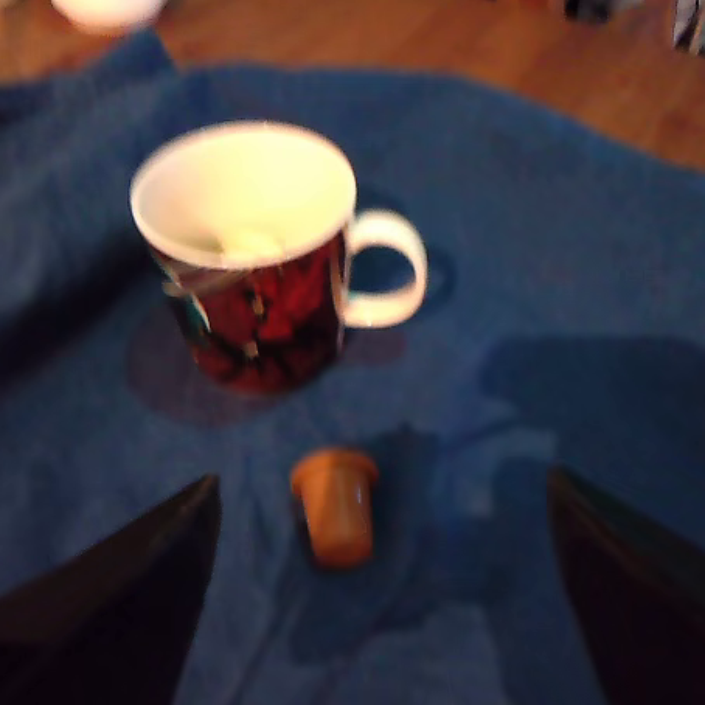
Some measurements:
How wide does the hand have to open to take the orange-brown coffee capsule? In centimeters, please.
2.6 cm

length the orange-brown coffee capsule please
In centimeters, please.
3.9 cm

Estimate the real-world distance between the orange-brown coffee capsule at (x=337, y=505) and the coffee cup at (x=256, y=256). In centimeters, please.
8.6 cm

